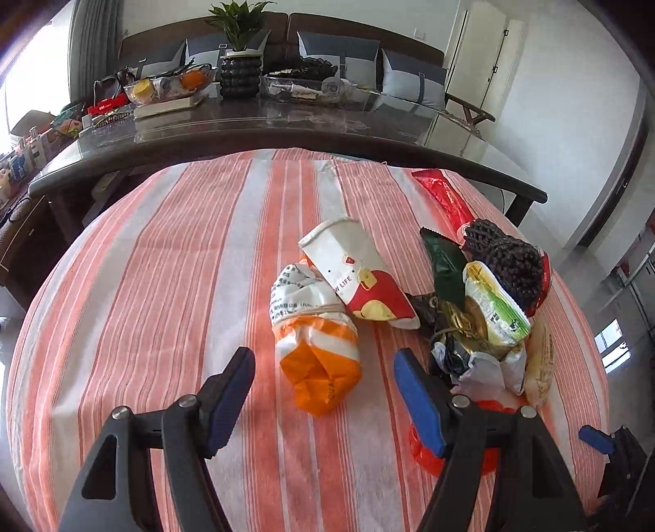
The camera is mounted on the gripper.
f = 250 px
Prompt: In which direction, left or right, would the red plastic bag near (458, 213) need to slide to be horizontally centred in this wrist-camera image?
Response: Left

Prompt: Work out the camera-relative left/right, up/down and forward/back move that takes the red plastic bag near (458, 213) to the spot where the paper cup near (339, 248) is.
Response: 14.2 centimetres to the left, 5.9 centimetres down and 10.6 centimetres back

